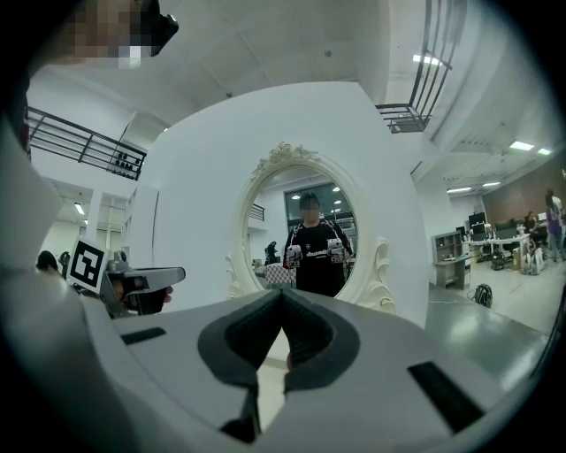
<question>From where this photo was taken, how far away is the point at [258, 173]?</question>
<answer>About 54.0cm</answer>
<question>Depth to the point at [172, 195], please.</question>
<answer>About 90.4cm</answer>
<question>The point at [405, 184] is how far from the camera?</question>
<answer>About 36.0cm</answer>
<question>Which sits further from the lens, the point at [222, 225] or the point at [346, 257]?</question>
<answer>The point at [222, 225]</answer>
